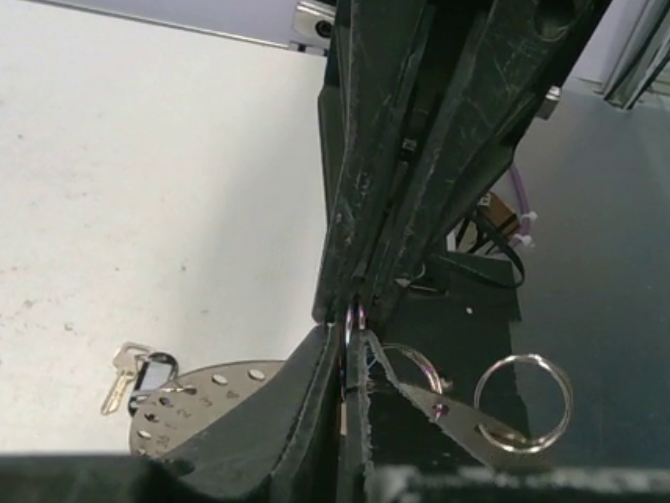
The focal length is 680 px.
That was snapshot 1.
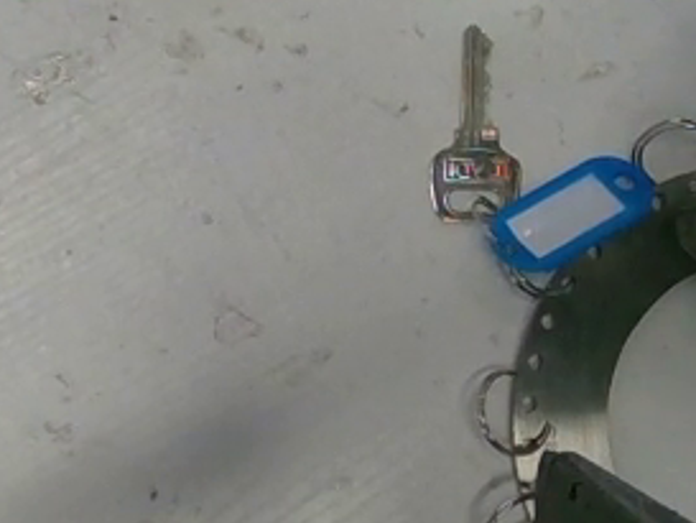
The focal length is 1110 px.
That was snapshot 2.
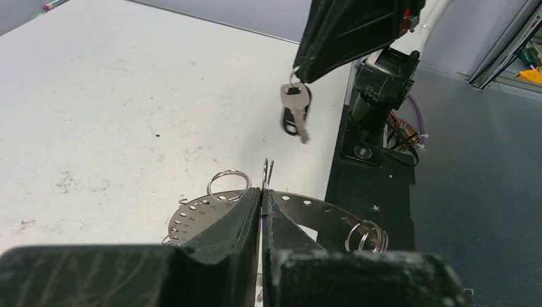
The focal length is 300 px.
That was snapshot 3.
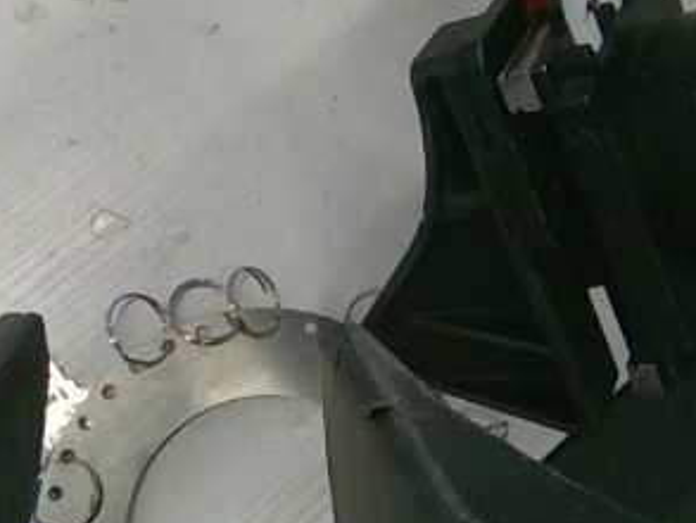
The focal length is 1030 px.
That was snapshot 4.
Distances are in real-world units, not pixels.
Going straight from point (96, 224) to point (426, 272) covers 125 millimeters.
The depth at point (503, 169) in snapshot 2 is 306 millimeters.
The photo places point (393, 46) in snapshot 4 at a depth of 343 millimeters.
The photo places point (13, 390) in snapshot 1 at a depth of 411 millimeters.
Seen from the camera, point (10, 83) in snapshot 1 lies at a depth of 624 millimeters.
